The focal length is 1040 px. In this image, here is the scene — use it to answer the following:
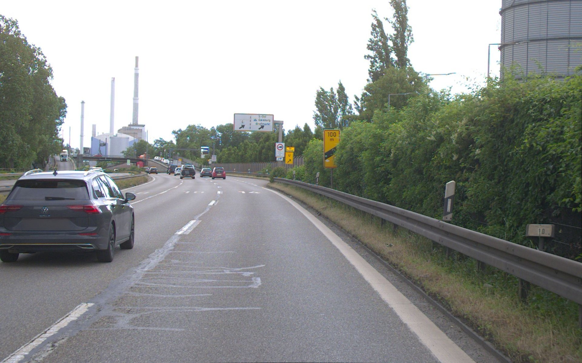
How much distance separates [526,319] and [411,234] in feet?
30.8

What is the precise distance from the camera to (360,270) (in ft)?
51.3

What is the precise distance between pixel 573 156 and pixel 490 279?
1.72 meters

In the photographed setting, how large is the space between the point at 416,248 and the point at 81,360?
9305 millimetres

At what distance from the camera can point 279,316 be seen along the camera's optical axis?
10.7 metres

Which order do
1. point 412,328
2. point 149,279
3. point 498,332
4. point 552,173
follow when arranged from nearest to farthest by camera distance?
point 498,332 → point 412,328 → point 552,173 → point 149,279

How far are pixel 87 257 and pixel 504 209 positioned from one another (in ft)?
19.5

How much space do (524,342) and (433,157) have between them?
11330 millimetres

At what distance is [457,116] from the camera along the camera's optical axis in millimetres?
17826

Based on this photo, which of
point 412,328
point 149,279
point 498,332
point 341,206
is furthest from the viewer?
point 341,206

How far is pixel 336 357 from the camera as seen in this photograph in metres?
8.44

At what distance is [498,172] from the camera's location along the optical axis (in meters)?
14.5

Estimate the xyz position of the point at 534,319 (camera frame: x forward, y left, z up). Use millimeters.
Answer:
(9033, -2136, -1226)

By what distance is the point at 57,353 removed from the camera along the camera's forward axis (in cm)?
838

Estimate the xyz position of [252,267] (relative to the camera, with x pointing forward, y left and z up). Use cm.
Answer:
(1593, 57, -137)

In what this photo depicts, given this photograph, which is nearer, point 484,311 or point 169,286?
point 484,311

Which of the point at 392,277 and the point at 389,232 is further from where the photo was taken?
the point at 389,232

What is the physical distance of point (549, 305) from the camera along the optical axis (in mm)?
9303

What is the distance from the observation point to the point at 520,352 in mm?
7827

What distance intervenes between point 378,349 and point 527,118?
5.46 metres

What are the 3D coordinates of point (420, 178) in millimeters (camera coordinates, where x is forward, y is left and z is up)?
(20919, -2651, -19)

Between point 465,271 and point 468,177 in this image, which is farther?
point 468,177

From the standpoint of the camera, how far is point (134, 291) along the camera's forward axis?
12.8 m
